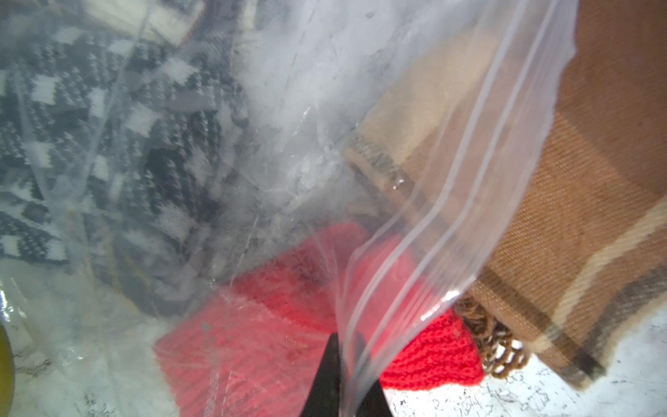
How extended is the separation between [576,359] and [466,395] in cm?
7.3

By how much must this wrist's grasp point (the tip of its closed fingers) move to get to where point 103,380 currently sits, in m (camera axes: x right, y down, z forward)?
(-0.220, 0.099, 0.123)

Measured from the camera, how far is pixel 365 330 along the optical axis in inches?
4.20

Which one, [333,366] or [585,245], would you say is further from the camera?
[585,245]

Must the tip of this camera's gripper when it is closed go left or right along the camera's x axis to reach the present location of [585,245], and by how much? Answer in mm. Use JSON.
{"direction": "right", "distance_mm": 134}

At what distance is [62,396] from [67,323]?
70mm

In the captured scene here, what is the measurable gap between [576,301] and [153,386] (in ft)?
1.091

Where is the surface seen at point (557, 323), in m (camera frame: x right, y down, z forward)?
(0.137, 0.066, 0.145)

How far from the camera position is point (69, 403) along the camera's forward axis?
0.226 metres

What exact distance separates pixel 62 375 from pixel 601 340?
0.444m

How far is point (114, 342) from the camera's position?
214 millimetres

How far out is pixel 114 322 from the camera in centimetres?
21.2

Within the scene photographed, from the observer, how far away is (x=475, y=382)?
156 mm

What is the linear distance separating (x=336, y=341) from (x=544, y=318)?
0.143 m

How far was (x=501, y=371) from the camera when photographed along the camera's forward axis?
16.7 cm

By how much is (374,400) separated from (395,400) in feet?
0.498

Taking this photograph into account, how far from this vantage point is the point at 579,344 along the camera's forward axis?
144 millimetres

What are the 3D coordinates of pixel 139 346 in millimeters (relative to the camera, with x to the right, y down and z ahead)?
(-179, 116, 210)

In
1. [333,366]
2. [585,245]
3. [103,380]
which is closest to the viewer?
[333,366]

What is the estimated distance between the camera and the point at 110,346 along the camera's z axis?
215 mm

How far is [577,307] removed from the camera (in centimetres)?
14.1

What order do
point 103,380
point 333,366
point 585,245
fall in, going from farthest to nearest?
point 103,380 > point 585,245 > point 333,366

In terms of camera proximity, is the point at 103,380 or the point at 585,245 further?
the point at 103,380

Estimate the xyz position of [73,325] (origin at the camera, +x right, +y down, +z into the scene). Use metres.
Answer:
(-0.249, 0.102, 0.220)

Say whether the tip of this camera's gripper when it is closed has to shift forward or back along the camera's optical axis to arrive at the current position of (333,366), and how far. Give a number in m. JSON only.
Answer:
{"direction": "back", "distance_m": 0.020}
